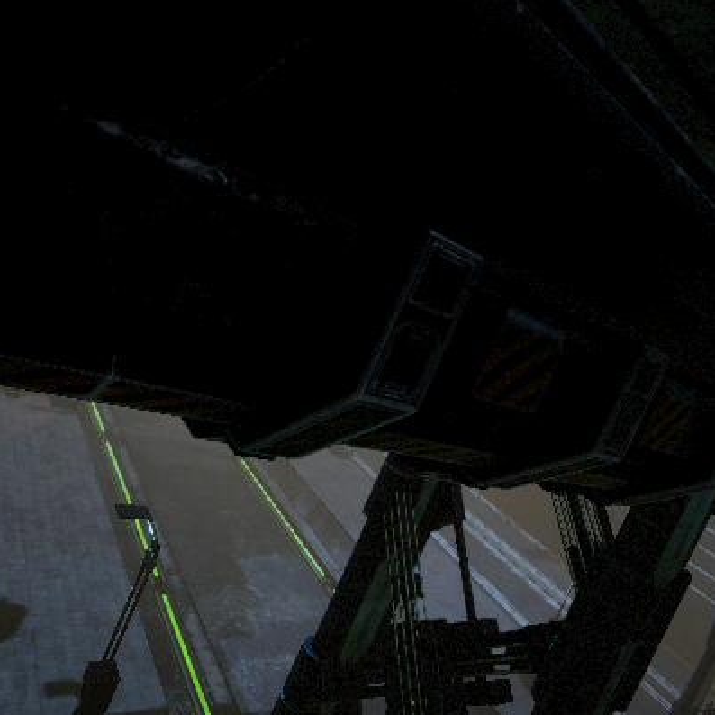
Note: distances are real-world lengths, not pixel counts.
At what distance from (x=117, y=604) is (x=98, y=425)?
512 inches

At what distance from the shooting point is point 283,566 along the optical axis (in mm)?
23344

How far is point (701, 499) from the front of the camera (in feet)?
15.1

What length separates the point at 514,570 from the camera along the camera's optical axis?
29.2 m

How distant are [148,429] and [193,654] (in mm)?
15606

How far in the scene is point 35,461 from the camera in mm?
21064

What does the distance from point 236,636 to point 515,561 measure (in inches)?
662

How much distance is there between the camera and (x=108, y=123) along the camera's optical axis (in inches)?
47.6

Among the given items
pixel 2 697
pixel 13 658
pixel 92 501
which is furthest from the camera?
pixel 92 501

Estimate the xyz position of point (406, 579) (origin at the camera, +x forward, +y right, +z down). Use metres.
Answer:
(6.10, 0.52, 2.24)

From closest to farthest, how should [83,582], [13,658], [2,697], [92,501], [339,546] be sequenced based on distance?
[2,697] < [13,658] < [83,582] < [92,501] < [339,546]

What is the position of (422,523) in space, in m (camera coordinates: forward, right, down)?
(6.97, 0.79, 1.93)

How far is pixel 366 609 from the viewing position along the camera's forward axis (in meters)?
6.99

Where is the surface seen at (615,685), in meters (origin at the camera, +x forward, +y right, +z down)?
(4.85, 2.13, 2.66)

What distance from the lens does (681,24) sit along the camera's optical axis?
1.68 m

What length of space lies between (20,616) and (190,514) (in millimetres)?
9530

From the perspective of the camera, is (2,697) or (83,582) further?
(83,582)

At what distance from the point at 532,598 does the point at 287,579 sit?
1181 cm

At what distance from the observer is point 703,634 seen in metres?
27.3

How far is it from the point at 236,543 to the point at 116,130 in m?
24.0

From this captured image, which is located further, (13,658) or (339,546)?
(339,546)

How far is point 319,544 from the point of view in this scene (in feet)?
80.4
